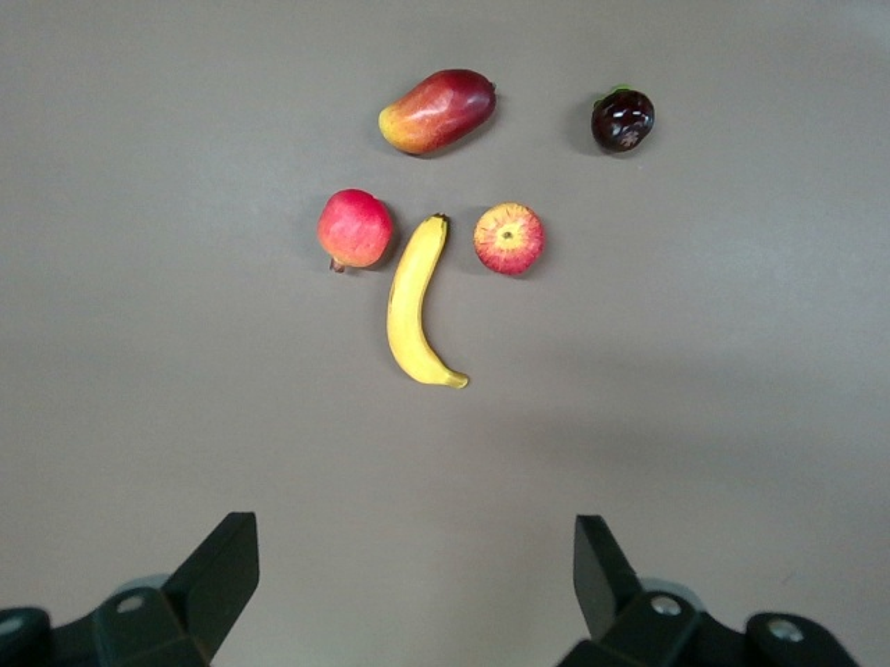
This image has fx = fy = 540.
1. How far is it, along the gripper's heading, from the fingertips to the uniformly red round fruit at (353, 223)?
38.7cm
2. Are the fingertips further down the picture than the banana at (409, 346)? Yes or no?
yes
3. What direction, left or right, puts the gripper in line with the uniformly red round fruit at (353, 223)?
left
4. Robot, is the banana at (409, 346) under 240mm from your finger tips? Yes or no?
no
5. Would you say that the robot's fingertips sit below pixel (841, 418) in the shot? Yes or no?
yes
